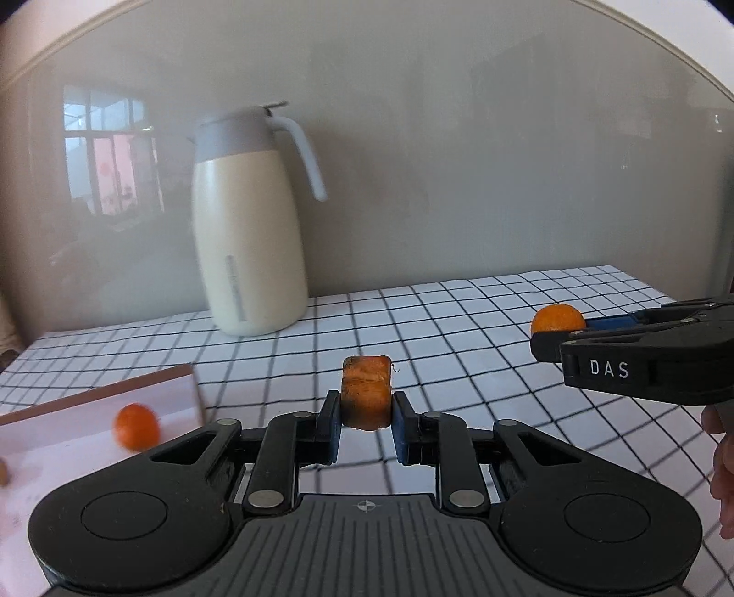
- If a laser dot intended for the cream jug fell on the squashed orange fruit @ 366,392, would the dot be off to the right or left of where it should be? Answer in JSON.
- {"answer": "right"}
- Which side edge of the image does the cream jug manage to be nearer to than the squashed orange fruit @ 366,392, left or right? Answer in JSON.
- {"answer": "left"}
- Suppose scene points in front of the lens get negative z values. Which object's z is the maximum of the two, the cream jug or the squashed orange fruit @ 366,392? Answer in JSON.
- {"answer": "the squashed orange fruit"}
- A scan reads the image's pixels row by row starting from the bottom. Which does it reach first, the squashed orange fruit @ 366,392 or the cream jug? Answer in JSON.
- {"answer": "the squashed orange fruit"}
